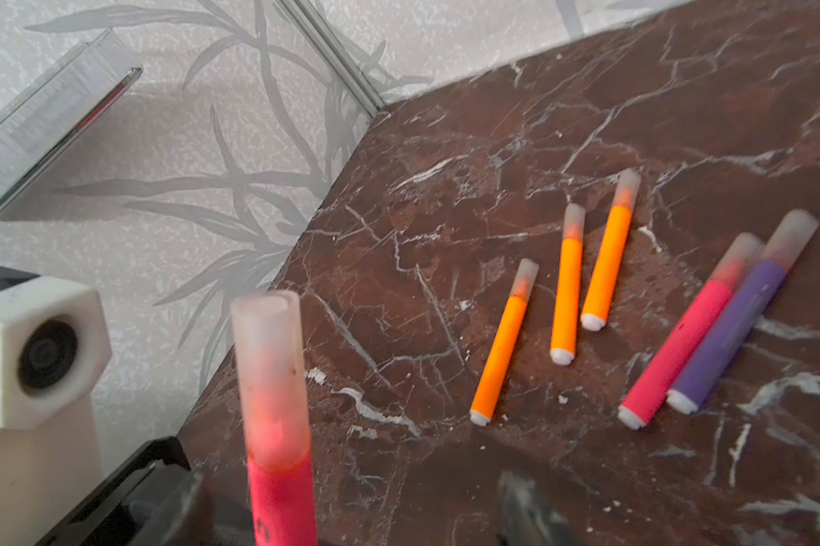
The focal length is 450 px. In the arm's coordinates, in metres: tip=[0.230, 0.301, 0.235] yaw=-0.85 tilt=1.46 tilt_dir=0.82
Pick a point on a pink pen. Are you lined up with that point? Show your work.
Pink pen: pixel (267, 342)
Where the gripper would land if lowered straight down: below the image
Offset right in the image ≈ -0.001 m
Offset up in the image ≈ 0.021 m
Image right, in the arm's axes = (cos(yaw), sin(yaw)) = (cos(-0.85), sin(-0.85)) = (0.660, -0.751)
Image up, in the arm's axes = (-sin(yaw), cos(yaw)) = (0.751, 0.660)
Move = offset right × image right + offset up × image up = -0.001 × (0.660, -0.751) + 0.021 × (0.751, 0.660) = (0.015, 0.015) m
Goal = tip + move = (0.230, 0.301) + (0.015, 0.015) = (0.245, 0.316) m
Distance to move = √(0.015² + 0.015²) = 0.021 m
Lined up (within 0.02 m)? 0.021 ≥ 0.02, so no
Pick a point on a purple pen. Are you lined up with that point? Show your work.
Purple pen: pixel (711, 359)
Where the gripper would land if lowered straight down: below the image
Offset right in the image ≈ 0.092 m
Offset up in the image ≈ 0.116 m
Image right, in the arm's axes = (cos(yaw), sin(yaw)) = (cos(-0.85), sin(-0.85)) = (0.660, -0.751)
Image up, in the arm's axes = (-sin(yaw), cos(yaw)) = (0.751, 0.660)
Move = offset right × image right + offset up × image up = 0.092 × (0.660, -0.751) + 0.116 × (0.751, 0.660) = (0.148, 0.007) m
Goal = tip + move = (0.230, 0.301) + (0.148, 0.007) = (0.378, 0.308) m
Distance to move = √(0.148² + 0.007²) = 0.148 m
Lined up (within 0.02 m)? 0.148 ≥ 0.02, so no
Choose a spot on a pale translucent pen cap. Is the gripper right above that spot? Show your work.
Pale translucent pen cap: pixel (746, 246)
Where the gripper would land if lowered straight down: below the image
Offset right in the image ≈ 0.146 m
Offset up in the image ≈ 0.169 m
Image right, in the arm's axes = (cos(yaw), sin(yaw)) = (cos(-0.85), sin(-0.85)) = (0.660, -0.751)
Image up, in the arm's axes = (-sin(yaw), cos(yaw)) = (0.751, 0.660)
Move = offset right × image right + offset up × image up = 0.146 × (0.660, -0.751) + 0.169 × (0.751, 0.660) = (0.223, 0.002) m
Goal = tip + move = (0.230, 0.301) + (0.223, 0.002) = (0.453, 0.303) m
Distance to move = √(0.223² + 0.002²) = 0.223 m
Lined up (within 0.02 m)? 0.223 ≥ 0.02, so no
